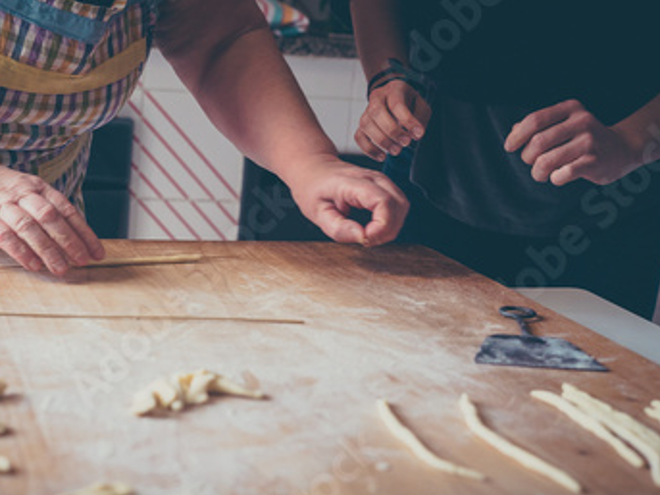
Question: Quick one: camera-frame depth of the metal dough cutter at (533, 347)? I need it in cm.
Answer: Around 137.2 centimeters.

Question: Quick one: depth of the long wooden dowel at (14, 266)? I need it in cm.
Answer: Around 151.4 centimeters.

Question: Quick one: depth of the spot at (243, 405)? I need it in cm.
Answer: Around 120.5 centimeters.

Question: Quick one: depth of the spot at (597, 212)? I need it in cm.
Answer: Around 179.7 centimeters.

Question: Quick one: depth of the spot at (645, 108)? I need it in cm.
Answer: Around 170.9 centimeters.

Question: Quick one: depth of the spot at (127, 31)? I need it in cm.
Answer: Around 158.6 centimeters.

